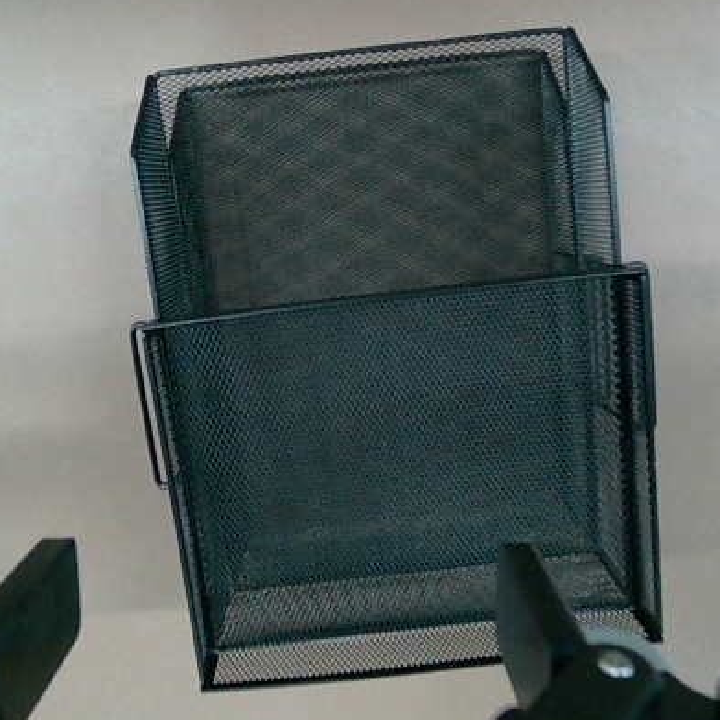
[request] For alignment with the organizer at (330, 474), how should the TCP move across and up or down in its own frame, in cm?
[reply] 0.6 cm to the right / 9.9 cm down
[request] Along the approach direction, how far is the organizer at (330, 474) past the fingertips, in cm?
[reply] about 32.3 cm
